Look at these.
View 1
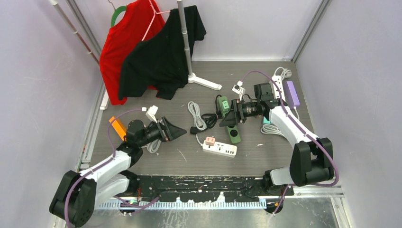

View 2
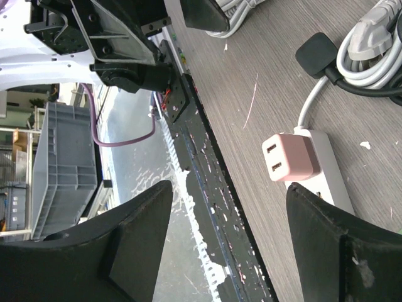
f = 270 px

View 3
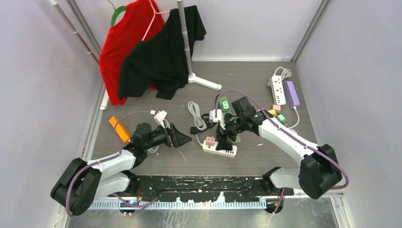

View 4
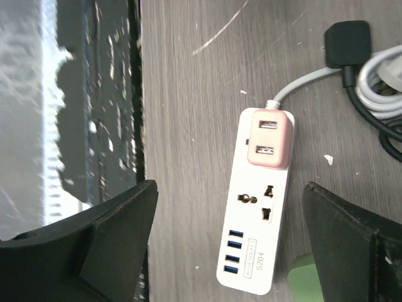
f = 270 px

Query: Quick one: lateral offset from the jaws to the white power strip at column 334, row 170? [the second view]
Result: 105 millimeters right
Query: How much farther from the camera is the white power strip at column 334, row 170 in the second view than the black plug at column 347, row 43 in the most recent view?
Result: 51 millimeters
